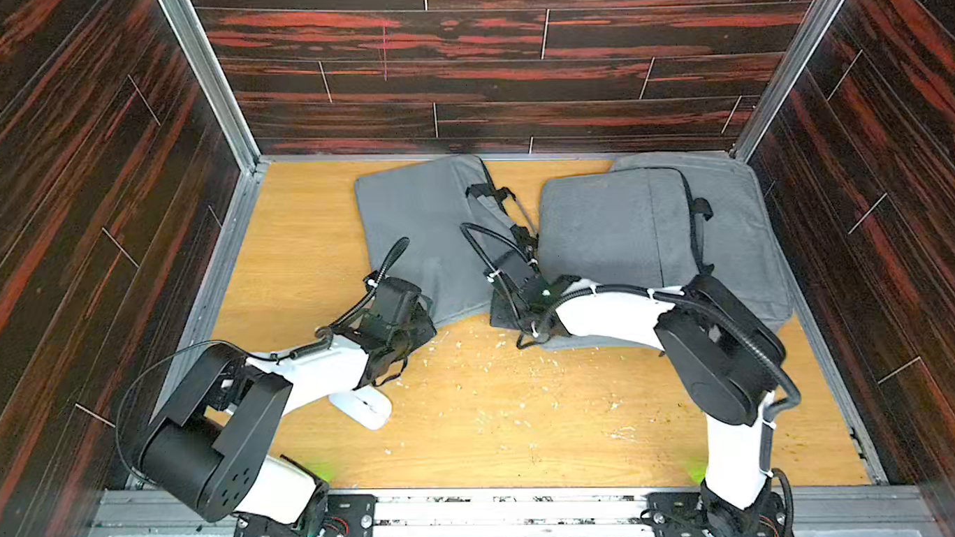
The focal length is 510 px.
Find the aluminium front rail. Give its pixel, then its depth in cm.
(428, 535), 74.1 cm
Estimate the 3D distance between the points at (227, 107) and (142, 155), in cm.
27.7
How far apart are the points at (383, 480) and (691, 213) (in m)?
0.71
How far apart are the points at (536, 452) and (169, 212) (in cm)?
77.1
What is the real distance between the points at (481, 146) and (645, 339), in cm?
73.7
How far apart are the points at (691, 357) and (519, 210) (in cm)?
65.0
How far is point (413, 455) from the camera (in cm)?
81.7
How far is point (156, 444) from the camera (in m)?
0.45
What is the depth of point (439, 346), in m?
0.93
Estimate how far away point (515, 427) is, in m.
0.84
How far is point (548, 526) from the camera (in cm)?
75.5
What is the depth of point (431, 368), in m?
0.90
